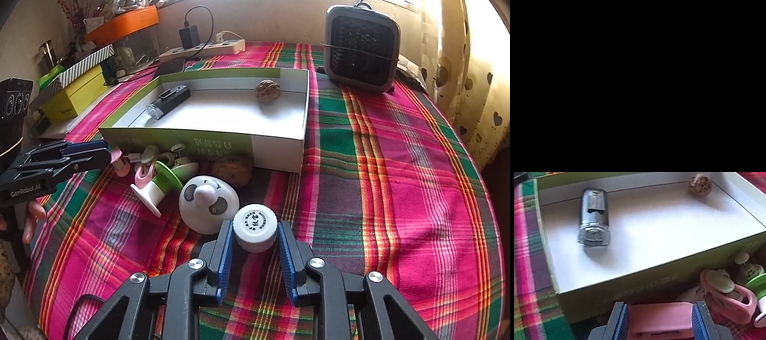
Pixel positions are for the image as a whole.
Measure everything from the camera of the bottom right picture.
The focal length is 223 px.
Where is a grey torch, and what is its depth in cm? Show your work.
Position in the image: (593, 217)
Edge pixels: (580, 217), (608, 217)
Span in the image = 608 - 580 = 28 px
Real span ≈ 2.4 cm
Distance from the camera = focal length × real span / span in the image = 223 × 2.4 / 28 = 19.1 cm
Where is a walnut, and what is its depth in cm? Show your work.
Position in the image: (700, 184)
Edge pixels: (690, 181), (710, 191)
Span in the image = √((710 - 690)² + (191 - 181)²) = 22 px
Real span ≈ 2.7 cm
Distance from the camera = focal length × real span / span in the image = 223 × 2.7 / 22 = 27.4 cm
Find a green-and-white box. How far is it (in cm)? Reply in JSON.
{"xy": [753, 201], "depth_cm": 25.8}
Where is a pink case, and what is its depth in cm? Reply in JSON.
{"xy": [659, 325], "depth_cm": 12.2}
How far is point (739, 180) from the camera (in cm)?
26.7
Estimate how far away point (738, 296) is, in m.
0.150
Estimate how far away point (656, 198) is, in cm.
25.1
